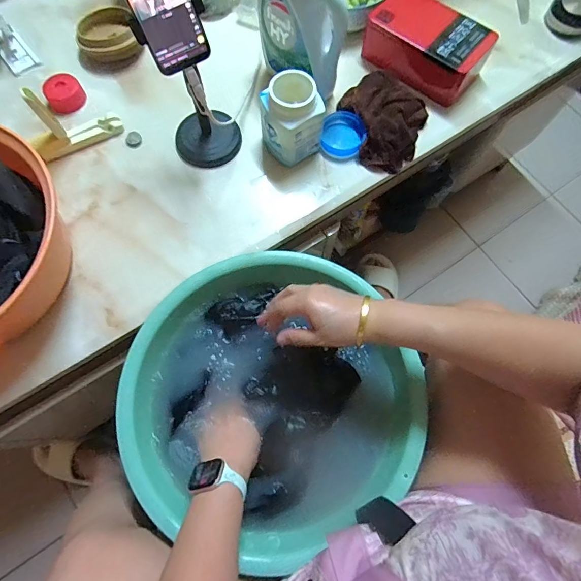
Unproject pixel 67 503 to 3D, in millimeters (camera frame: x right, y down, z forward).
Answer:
(-545, 519, 921)

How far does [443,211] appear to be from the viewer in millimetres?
1100

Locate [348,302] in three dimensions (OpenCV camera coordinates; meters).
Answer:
(0.068, 0.015, 0.447)

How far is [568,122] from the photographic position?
1.277 meters

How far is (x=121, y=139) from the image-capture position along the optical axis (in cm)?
64.7

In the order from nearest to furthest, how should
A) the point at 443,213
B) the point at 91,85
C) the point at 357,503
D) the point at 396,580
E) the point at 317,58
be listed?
1. the point at 396,580
2. the point at 357,503
3. the point at 317,58
4. the point at 91,85
5. the point at 443,213

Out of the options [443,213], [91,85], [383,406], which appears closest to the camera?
[383,406]

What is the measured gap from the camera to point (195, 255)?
1.912 ft

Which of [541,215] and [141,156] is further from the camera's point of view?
[541,215]

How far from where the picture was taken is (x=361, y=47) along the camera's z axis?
2.374 ft

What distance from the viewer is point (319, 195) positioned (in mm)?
626

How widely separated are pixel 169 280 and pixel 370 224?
1.726 feet

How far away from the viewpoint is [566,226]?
1.103 m

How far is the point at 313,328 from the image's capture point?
1.482ft

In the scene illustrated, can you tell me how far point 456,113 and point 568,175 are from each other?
99.0cm

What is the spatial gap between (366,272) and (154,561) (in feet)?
2.449

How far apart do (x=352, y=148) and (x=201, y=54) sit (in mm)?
284

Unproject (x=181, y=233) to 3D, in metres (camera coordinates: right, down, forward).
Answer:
(-0.171, -0.089, 0.591)

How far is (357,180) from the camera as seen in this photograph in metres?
0.635

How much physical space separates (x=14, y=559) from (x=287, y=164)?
104.6cm

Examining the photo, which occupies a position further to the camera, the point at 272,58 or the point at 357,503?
the point at 272,58

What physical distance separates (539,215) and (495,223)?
11.8 centimetres
